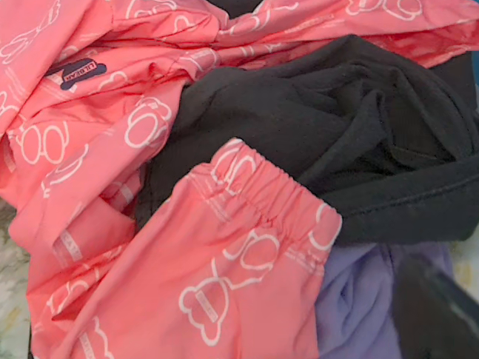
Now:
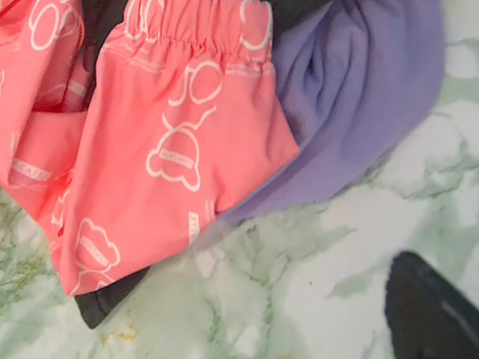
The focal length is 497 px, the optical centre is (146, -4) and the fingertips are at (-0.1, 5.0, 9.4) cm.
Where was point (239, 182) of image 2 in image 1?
[256, 358]
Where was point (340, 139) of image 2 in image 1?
out of view
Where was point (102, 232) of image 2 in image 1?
[104, 339]
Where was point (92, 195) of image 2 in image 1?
[113, 299]
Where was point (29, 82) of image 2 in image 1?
[111, 168]
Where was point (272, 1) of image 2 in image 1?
[341, 216]
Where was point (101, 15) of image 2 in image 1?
[170, 144]
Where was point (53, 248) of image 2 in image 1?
[34, 330]
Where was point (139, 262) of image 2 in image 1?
out of view
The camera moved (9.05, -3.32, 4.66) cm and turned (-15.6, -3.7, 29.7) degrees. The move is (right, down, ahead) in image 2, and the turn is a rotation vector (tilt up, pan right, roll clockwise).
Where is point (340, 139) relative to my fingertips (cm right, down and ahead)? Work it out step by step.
Same point in image 1: out of view, so can't triangulate
Estimated depth: about 24.2 cm
Right of the camera: about 9.4 cm
Down from the camera: about 6.5 cm
From the fingertips = (right, down, depth) - fingertips = (9.4, 6.5, 24.2) - (-0.1, 5.0, 9.4) = (9.5, 1.5, 14.8) cm
Between the fingers? no
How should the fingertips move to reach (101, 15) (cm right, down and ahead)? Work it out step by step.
Same point in image 1: (170, 144)
Lens distortion: small
Corrected for the turn = (170, 144) rotated by (15.6, 3.7, -29.7) degrees = (234, -27)
Shift in x = 234 - 101 = 133 px
Pixels from centre = 234 - 146 = 88 px
Depth = (focal length * move right - pixels from centre * move ahead) / shift = (497 * 9.05 - 88 * 4.66) / 133 = (4497.85 - 410.08) / 133 = 4087.77 / 133 = 30.7 cm
Right of the camera = (x - centre x) * depth / focal length = (101 - 146) * 30.7 / 497 = -2.8 cm
Down from the camera = (y - centre y) * depth / focal length = (15 - (-4)) * 30.7 / 497 = 1.2 cm
From the fingertips = (right, down, depth) - fingertips = (-2.8, 1.2, 30.7) - (-0.1, 5.0, 9.4) = (-2.7, -3.8, 21.3) cm
Between the fingers? no
